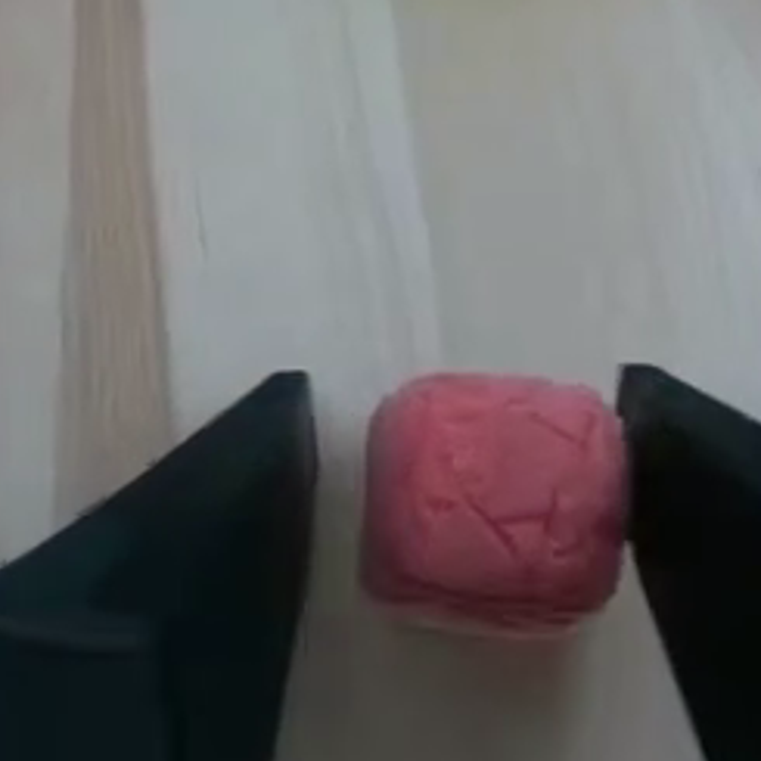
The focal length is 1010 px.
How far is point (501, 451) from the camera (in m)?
0.09
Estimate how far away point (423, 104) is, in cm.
14.3
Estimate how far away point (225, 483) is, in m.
0.08
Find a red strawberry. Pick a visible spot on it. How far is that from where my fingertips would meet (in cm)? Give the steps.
Where the fingertips would meet: pixel (457, 416), depth ≈ 11.0 cm
Red strawberry: pixel (495, 495), depth ≈ 9.0 cm
Forward = object depth - fingertip depth = 9.0 - 11.0 = -2.0 cm
Right of the fingertips ≈ 0.2 cm
Down from the fingertips ≈ 0.4 cm
Total distance = √(forward² + right² + down²) = √((-2.0)² + 0.2² + 0.4²) = 2.0 cm
